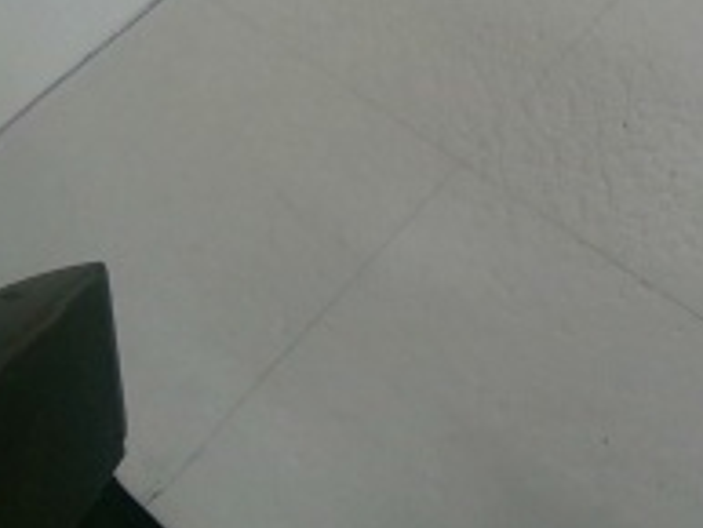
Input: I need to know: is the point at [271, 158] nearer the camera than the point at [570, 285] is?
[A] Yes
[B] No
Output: B
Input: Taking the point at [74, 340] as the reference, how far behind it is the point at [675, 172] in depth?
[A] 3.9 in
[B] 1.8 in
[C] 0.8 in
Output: A
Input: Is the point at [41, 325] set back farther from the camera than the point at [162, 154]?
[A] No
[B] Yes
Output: A
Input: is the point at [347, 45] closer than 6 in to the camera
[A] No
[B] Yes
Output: A
